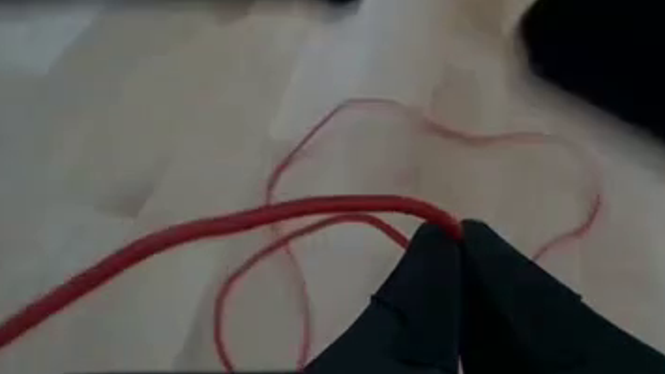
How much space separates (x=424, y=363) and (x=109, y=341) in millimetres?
223

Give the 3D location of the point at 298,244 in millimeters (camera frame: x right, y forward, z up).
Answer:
(-15, 291, -26)

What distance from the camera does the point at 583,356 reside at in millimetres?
60

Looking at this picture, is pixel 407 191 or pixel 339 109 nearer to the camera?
pixel 407 191

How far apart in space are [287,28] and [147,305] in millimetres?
200

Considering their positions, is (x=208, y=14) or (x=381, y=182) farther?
(x=208, y=14)

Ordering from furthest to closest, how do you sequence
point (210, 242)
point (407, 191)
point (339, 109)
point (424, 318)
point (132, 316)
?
1. point (339, 109)
2. point (407, 191)
3. point (210, 242)
4. point (132, 316)
5. point (424, 318)

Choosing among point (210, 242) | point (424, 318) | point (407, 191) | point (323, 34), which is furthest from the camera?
point (323, 34)

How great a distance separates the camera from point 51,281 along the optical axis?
27.1cm

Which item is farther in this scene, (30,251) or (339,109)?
(339,109)

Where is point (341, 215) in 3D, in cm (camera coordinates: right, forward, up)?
(0.5, 30.2, -1.4)

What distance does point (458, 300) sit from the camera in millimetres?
74

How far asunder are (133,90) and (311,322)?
168 mm

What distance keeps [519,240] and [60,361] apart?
8.21 inches

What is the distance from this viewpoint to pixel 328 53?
379mm

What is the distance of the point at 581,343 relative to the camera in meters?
0.062

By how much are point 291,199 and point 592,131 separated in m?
0.189

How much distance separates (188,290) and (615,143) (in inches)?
9.99

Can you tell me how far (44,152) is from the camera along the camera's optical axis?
31.3cm

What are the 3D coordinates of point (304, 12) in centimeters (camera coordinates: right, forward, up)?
(-1.8, 40.3, 11.7)

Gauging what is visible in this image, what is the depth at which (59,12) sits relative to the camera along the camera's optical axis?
0.379 m

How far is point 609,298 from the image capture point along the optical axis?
0.285 meters

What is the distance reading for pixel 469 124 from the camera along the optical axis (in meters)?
0.350
